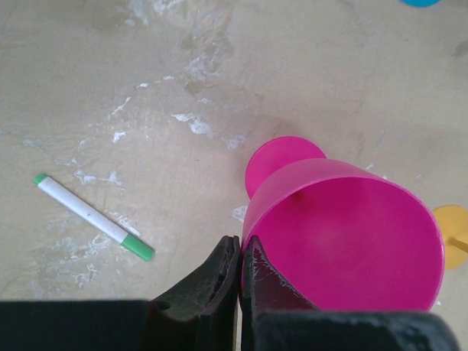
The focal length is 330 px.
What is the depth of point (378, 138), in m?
0.328
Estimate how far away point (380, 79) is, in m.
0.318
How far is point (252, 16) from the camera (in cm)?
29.2
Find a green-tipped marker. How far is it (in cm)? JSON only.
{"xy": [47, 183], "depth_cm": 28.6}
